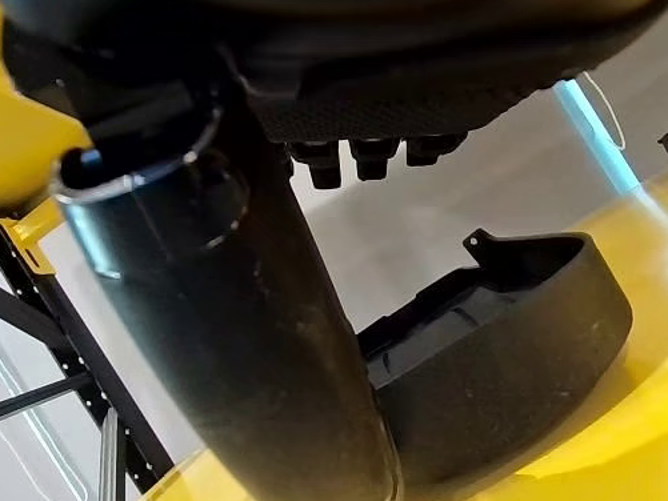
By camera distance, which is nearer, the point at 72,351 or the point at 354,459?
the point at 354,459

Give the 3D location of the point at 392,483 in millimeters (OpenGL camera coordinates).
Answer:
(14, -54, -90)

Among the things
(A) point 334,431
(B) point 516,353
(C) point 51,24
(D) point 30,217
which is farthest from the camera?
(D) point 30,217

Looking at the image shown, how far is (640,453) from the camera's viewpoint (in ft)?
0.293

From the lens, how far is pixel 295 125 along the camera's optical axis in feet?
0.243

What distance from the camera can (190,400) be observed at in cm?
6.5

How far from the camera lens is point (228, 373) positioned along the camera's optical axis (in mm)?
62

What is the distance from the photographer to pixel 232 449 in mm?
69

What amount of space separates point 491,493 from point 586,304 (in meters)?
0.061

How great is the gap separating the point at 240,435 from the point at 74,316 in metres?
0.633

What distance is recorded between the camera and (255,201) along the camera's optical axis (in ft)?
0.203

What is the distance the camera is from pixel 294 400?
2.66 inches

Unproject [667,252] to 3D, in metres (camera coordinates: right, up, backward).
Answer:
(0.158, -0.001, -0.191)

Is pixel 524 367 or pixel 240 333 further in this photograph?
pixel 524 367

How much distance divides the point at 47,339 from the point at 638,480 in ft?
2.162

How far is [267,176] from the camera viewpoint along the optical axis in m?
0.063

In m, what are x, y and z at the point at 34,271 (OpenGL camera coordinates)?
(-0.405, -0.029, -0.547)

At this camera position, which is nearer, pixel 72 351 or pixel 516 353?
pixel 516 353

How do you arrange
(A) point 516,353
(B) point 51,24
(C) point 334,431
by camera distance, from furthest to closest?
(A) point 516,353, (C) point 334,431, (B) point 51,24

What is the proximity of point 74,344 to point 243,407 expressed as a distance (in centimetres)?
63.3

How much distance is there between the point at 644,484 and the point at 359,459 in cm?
6.1

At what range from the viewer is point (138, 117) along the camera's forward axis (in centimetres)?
5.8

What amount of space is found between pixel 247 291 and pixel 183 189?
0.017m
